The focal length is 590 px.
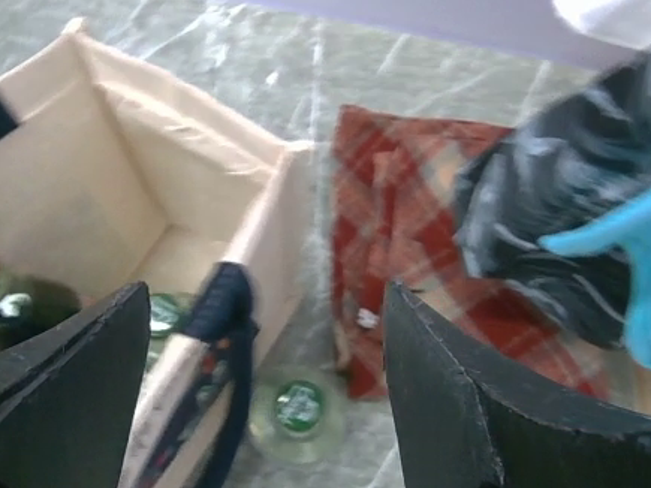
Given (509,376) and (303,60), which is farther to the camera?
(303,60)

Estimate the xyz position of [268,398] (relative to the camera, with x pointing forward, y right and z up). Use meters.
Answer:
(0.329, -0.032, -0.086)

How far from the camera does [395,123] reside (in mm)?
551

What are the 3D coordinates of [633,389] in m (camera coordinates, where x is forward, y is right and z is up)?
(0.507, 0.254, -0.120)

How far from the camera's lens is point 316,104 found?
586 millimetres

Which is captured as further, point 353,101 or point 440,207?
point 353,101

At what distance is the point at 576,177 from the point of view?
0.326 m

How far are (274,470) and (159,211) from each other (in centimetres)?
23.0

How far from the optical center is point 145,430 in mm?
236

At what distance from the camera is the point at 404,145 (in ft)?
1.734

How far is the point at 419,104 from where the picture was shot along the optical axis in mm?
595

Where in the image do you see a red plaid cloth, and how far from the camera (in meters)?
(422,229), 0.513 meters

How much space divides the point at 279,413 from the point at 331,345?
0.605 feet

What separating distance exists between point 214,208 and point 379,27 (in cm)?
33.1

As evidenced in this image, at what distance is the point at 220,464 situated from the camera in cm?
34.1

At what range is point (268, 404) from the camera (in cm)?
32.8

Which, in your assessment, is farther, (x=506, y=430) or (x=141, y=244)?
(x=141, y=244)

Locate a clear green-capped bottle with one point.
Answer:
[298, 401]

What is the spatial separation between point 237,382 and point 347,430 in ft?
0.660
